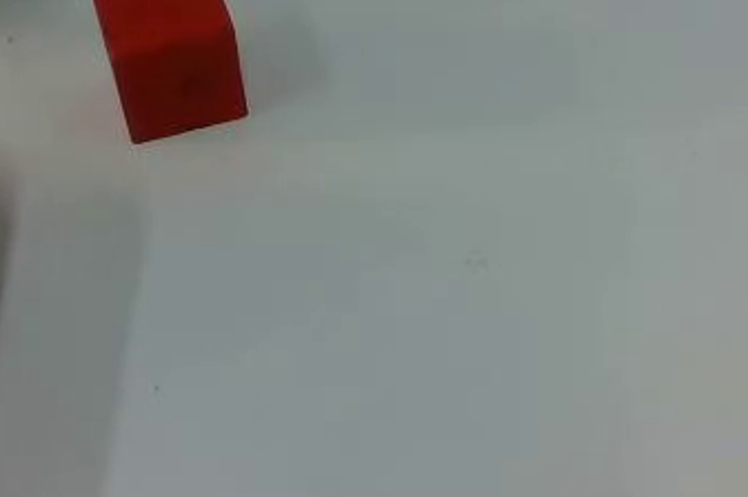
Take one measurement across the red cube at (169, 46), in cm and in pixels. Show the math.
Actual span ≈ 4.8 cm
Endpoints: (111, 61), (233, 30)
Span in the image = √((233 − 111)² + (61 − 30)²) = 126 px
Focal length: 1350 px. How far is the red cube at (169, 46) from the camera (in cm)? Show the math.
Depth = focal length × actual span ÷ span in the image = 1350 × 4.8 ÷ 126 = 51.4 cm
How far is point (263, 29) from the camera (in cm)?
58.7
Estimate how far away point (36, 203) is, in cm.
52.9
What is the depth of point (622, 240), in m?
0.50
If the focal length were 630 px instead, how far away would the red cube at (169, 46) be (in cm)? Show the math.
Depth = focal length × actual span ÷ span in the image = 630 × 4.8 ÷ 126 = 24.0 cm
